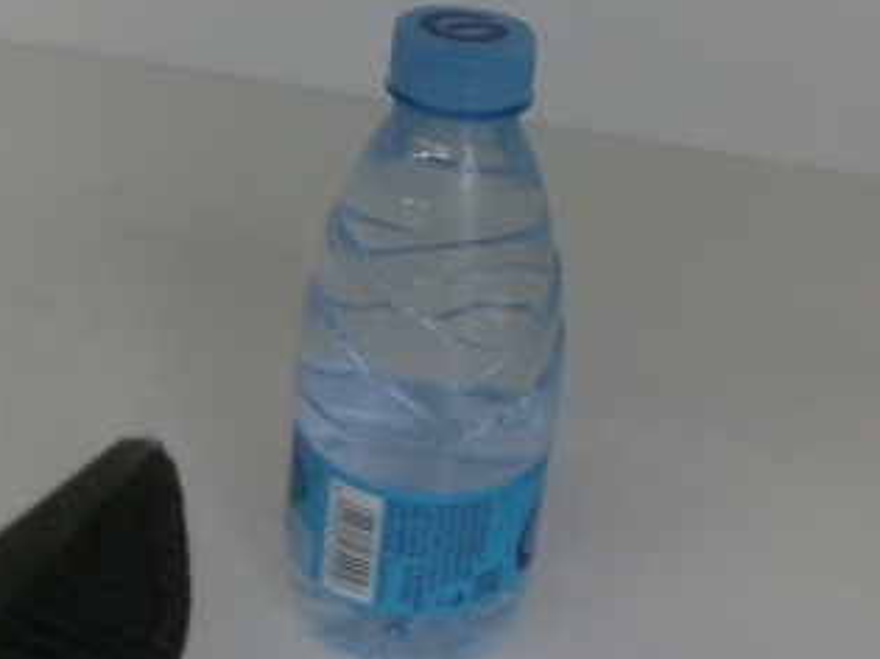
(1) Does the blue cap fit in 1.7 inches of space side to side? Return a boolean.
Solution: True
